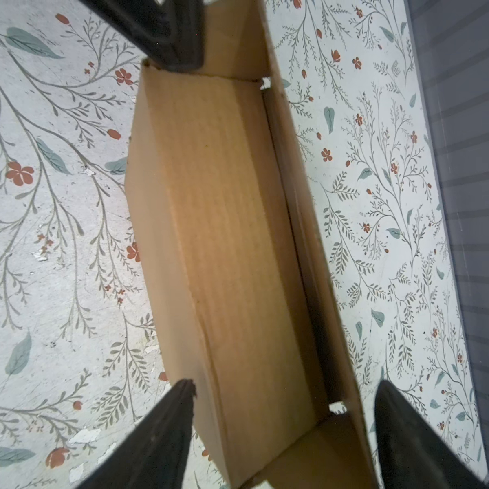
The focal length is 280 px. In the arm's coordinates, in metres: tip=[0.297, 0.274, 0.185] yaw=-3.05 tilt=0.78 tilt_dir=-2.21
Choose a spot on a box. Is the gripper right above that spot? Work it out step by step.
Box: pixel (248, 327)
Going straight down, the gripper lands at: (258, 378)
Gap right in the picture ≈ -0.003 m
Gap up in the picture ≈ 0.018 m
Picture right, in the arm's axes = (cos(yaw), sin(yaw)) = (cos(-3.05), sin(-3.05)) = (-0.996, -0.091)
Picture up, in the arm's axes = (-sin(yaw), cos(yaw)) = (0.091, -0.996)
Move = gap right × picture right + gap up × picture up = -0.003 × (-0.996, -0.091) + 0.018 × (0.091, -0.996) = (0.005, -0.018) m
Target = tip + move = (0.297, 0.274) + (0.005, -0.018) = (0.302, 0.256) m
Distance to move = √(0.005² + (-0.018)²) = 0.019 m
Lined up (within 0.02 m)? 0.019 < 0.02, so yes
